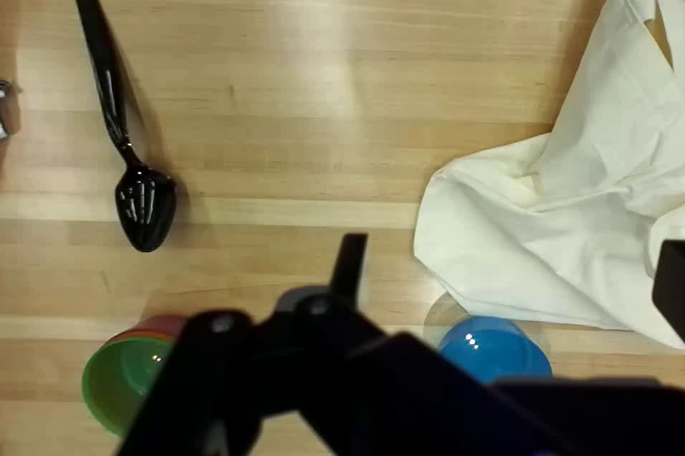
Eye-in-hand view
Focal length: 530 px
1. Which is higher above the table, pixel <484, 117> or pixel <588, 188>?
Pixel <588, 188>
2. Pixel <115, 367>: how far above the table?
28 mm
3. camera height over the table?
470 mm
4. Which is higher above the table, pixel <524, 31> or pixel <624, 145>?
Pixel <624, 145>
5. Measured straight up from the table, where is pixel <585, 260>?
33 mm
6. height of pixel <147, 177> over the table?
27 mm
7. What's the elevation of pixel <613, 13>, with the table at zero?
49 mm
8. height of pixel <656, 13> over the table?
53 mm
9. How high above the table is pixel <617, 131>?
72 mm
